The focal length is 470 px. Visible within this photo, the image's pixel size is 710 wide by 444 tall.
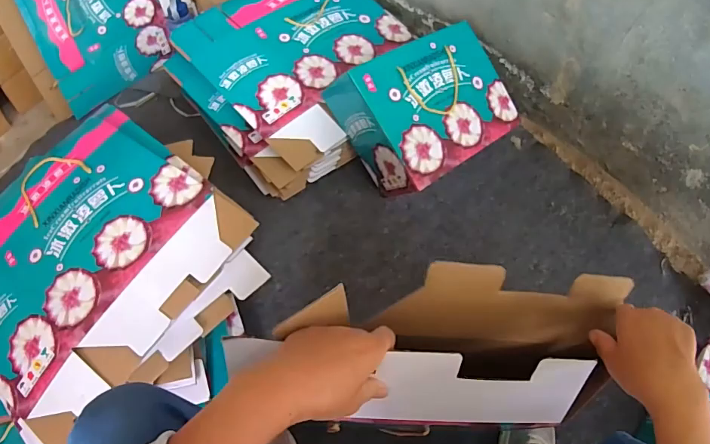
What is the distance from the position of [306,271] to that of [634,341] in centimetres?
63.9

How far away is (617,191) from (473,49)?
0.461 meters

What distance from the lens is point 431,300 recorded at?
0.386 meters

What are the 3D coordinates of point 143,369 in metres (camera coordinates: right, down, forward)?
(-0.294, 0.192, 0.571)

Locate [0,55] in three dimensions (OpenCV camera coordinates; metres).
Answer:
(-0.929, -0.515, 0.926)

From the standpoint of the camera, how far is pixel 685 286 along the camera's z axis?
2.852 feet

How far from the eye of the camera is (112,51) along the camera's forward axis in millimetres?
1073

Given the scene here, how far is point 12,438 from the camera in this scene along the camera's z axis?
1.826 feet

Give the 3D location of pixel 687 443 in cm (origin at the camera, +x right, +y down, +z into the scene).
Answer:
(23.5, 13.9, 23.5)

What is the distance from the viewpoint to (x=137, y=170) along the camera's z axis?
720mm

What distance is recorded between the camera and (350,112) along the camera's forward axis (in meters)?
0.899

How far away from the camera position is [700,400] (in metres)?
0.249

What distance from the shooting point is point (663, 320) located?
0.312 m

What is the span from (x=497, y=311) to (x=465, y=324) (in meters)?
0.032

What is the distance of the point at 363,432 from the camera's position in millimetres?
695
